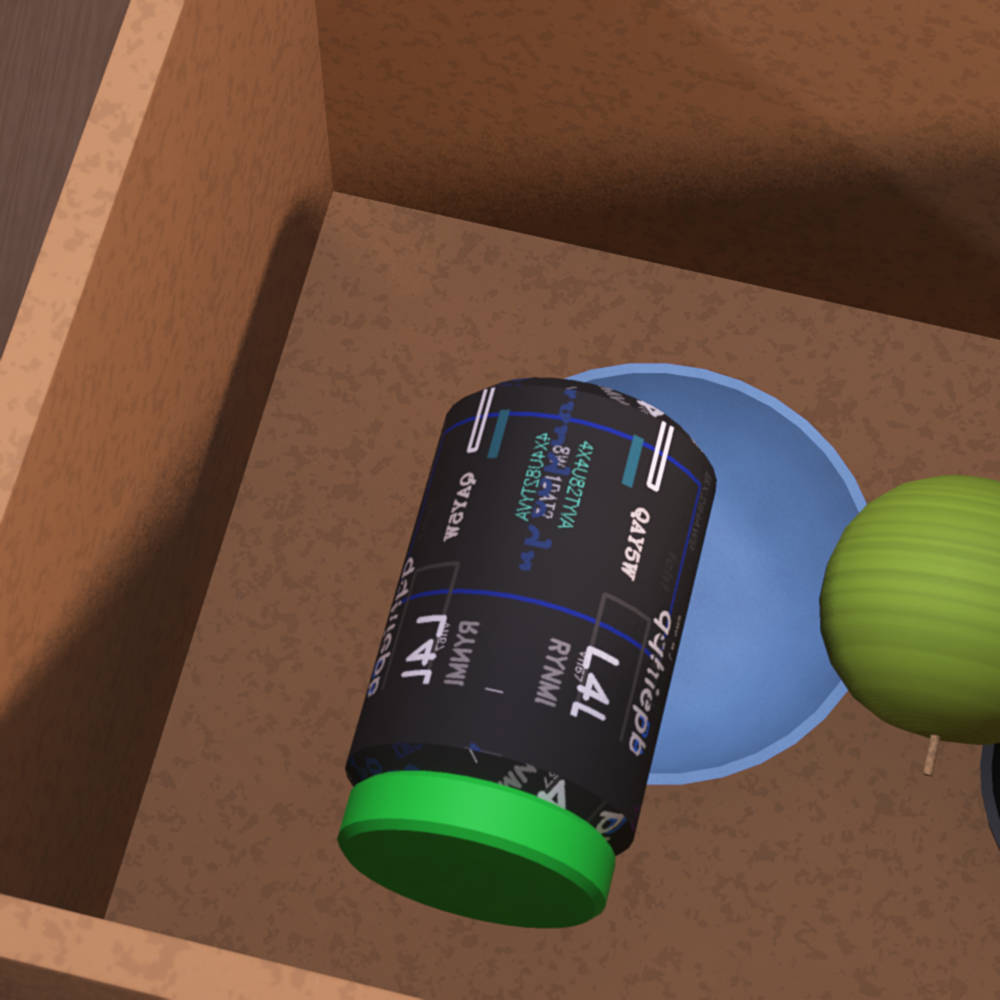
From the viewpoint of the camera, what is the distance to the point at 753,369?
0.784 meters

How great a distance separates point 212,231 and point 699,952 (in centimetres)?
23.1

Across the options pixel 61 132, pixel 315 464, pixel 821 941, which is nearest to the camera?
pixel 821 941

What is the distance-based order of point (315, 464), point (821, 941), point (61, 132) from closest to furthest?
point (821, 941) → point (315, 464) → point (61, 132)

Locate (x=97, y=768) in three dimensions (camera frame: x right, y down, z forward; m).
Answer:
(-0.100, 0.067, 0.666)

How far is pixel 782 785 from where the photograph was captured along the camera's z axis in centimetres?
73.3

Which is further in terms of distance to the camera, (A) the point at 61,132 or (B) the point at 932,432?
(A) the point at 61,132

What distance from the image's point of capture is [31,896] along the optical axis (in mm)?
627

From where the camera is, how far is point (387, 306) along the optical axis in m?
0.791

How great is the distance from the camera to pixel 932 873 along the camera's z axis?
72.4cm

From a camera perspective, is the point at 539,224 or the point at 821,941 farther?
the point at 539,224

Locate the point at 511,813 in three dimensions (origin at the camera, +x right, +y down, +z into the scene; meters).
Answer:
(0.003, 0.073, 0.623)

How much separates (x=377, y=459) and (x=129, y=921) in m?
0.150

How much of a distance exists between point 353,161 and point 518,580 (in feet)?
0.627

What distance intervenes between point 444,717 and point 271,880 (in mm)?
114

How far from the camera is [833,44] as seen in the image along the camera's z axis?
0.673 metres

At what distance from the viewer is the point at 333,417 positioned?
0.776m

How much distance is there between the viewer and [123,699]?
67.7 centimetres

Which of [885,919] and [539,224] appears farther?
[539,224]

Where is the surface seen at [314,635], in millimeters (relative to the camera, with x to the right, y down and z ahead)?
(-52, 38, 749)

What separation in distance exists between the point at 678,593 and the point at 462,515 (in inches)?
2.27

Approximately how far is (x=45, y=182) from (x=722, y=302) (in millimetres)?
851

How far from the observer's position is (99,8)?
5.296ft
